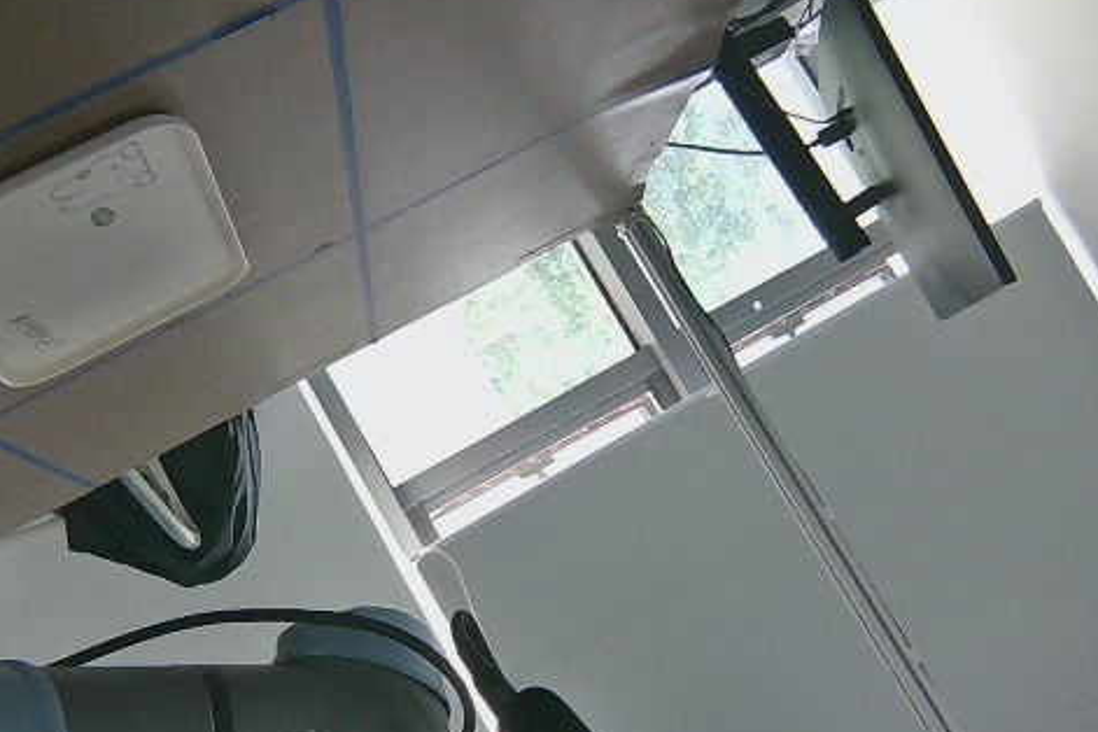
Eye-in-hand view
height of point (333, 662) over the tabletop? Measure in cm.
34.9
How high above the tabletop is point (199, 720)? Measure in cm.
34.3
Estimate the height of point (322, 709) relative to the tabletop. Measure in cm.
36.3
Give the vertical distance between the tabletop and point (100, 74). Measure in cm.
0.0
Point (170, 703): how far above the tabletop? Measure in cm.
33.2
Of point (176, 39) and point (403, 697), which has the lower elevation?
point (176, 39)
